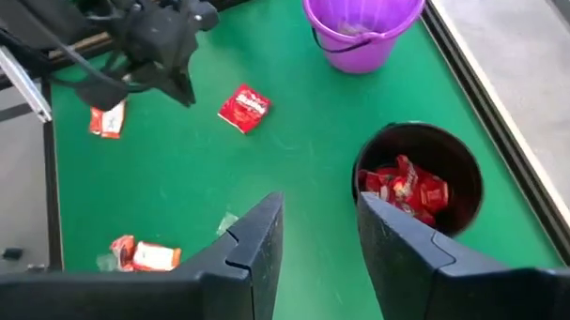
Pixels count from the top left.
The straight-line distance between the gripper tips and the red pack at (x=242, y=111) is 17.5in.
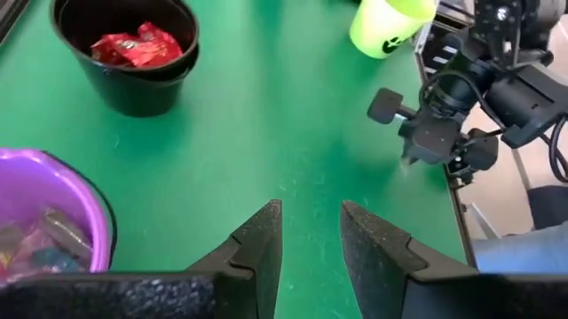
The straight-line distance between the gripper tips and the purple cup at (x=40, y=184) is 9.5in.
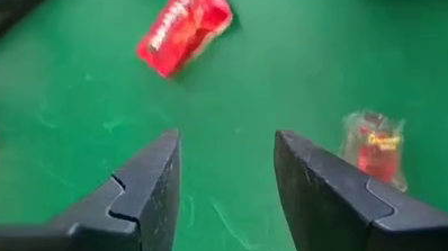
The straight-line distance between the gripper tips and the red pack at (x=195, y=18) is 7.0in.
